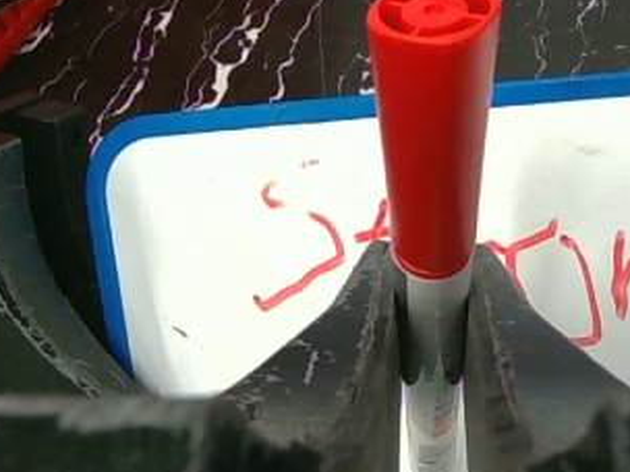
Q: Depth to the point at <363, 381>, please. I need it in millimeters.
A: Close to 87 millimeters.
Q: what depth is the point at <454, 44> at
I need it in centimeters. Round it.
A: It's 7 centimeters away.
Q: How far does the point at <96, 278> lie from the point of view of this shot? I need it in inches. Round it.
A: 9 inches or so.
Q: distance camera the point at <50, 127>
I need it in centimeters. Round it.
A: I'd say 22 centimeters.
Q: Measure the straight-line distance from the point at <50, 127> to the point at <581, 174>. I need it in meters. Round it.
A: I get 0.14 meters.
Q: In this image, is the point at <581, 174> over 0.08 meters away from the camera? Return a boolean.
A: true
